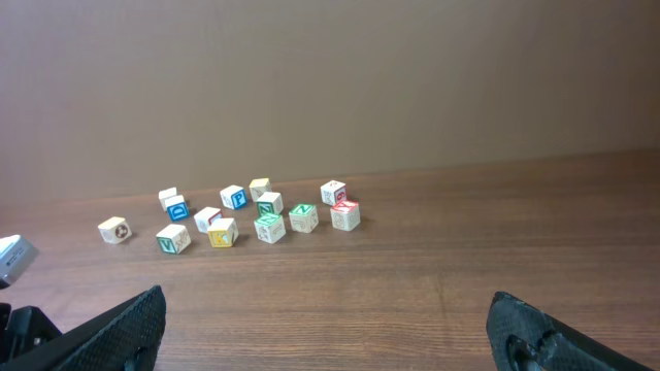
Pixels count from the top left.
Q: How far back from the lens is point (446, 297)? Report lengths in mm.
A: Somewhere near 333 mm.
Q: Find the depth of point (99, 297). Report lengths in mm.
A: It's 409 mm away.
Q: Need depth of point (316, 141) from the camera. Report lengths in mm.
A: The depth is 621 mm.
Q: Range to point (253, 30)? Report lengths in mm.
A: Roughly 549 mm from the viewpoint.
